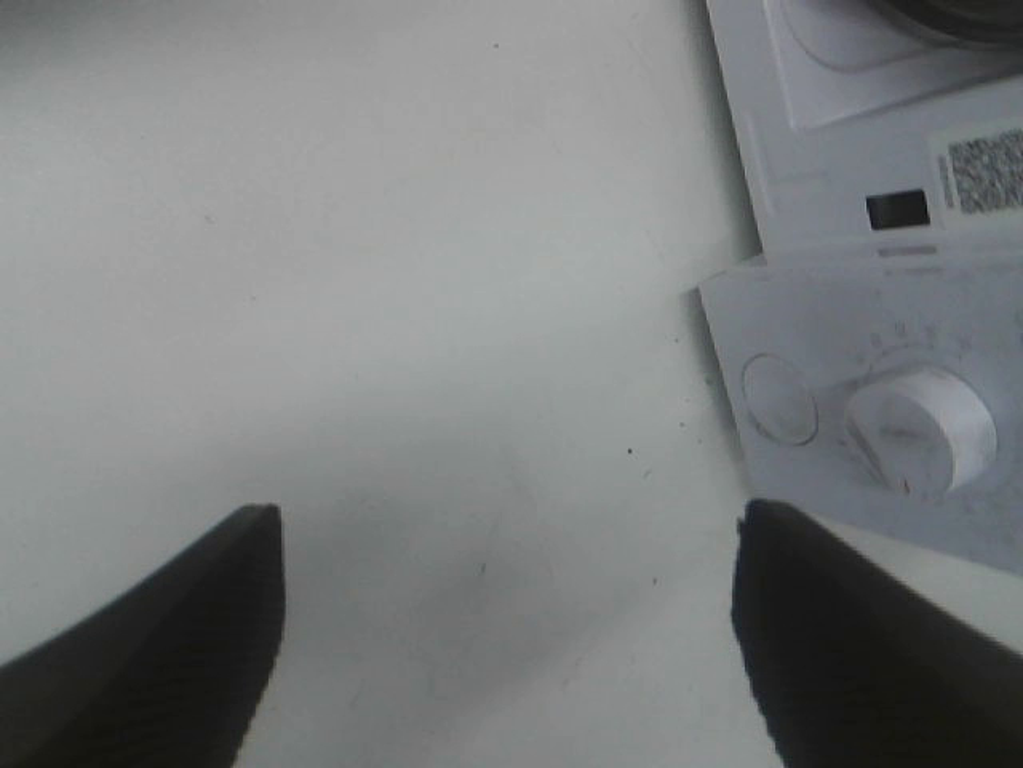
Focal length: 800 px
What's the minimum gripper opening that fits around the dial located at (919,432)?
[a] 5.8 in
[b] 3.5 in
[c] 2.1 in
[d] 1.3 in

[d]

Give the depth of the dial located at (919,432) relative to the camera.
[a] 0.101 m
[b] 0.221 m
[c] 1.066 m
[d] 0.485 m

[b]

